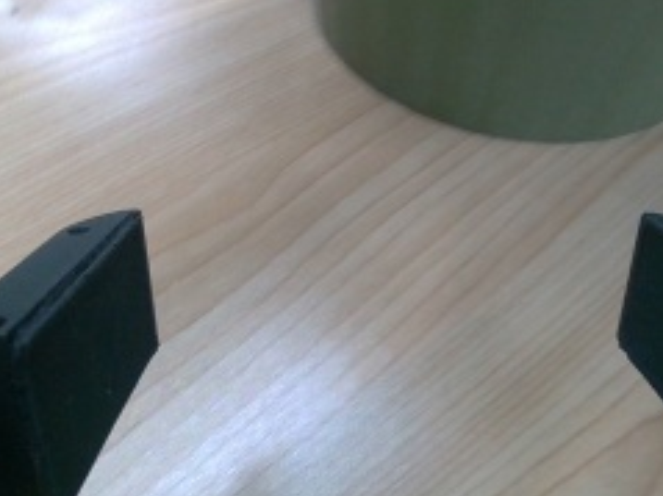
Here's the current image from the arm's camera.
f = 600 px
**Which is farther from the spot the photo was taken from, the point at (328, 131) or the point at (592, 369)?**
point at (328, 131)

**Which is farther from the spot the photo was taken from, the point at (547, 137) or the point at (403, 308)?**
point at (547, 137)

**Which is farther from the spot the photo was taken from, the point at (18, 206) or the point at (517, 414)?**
point at (18, 206)

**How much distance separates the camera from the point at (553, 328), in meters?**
0.162

